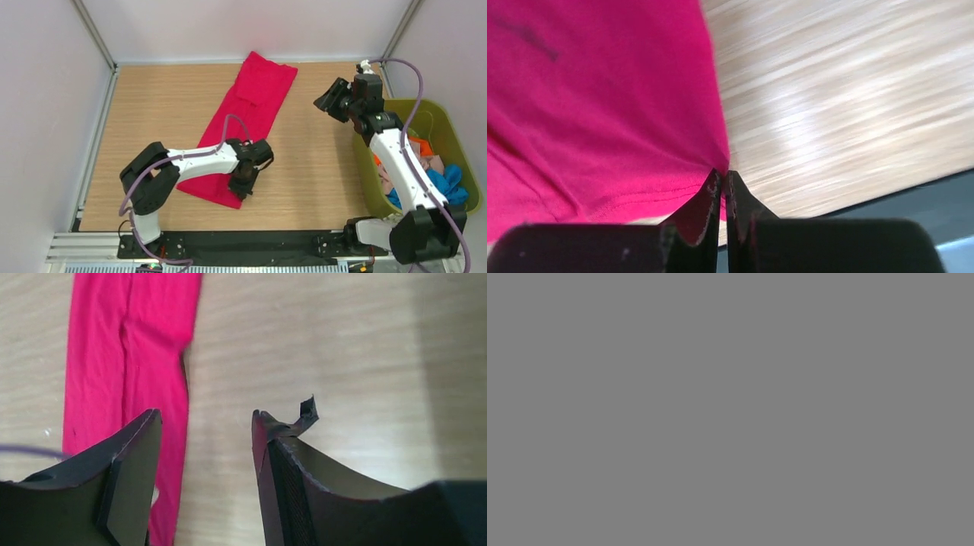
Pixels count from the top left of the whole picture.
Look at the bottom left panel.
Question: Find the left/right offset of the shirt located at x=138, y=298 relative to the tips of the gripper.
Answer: 3.6 inches left

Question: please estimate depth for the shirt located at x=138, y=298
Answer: ~16.9 inches

